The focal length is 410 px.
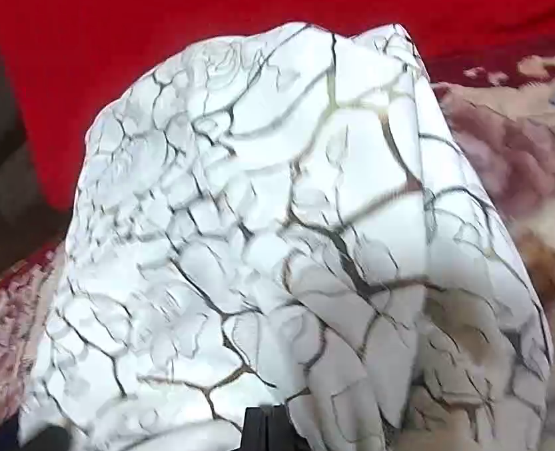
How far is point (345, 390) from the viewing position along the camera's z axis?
10.6 centimetres

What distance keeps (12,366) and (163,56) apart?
1.327 feet

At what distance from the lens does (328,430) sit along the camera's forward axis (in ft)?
0.332

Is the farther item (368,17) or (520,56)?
(368,17)

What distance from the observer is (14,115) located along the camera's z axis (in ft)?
1.808

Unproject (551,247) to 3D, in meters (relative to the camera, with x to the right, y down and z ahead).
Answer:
(0.145, 0.004, 0.182)

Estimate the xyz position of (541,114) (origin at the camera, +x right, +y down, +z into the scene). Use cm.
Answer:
(18.9, -9.1, 24.6)

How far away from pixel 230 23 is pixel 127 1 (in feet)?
0.500

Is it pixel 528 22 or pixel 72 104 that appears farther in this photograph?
pixel 72 104

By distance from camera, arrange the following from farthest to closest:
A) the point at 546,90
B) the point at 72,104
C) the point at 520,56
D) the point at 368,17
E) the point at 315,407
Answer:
the point at 72,104 > the point at 368,17 > the point at 520,56 > the point at 546,90 > the point at 315,407

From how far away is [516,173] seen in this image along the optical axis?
0.228 meters

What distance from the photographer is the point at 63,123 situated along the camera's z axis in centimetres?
51.3

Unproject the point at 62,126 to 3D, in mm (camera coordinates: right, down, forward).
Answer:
(-298, -153, 514)

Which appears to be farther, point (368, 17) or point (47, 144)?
point (47, 144)

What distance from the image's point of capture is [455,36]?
1.279 feet

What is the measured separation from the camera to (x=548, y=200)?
202 mm

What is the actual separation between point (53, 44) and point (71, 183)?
8.42 inches

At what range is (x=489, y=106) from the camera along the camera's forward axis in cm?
28.7

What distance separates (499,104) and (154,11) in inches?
16.05

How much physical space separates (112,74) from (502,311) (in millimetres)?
518

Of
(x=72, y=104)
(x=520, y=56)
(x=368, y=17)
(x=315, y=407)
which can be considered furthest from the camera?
(x=72, y=104)

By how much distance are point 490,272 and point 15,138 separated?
0.692m

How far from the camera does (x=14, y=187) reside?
0.570 m
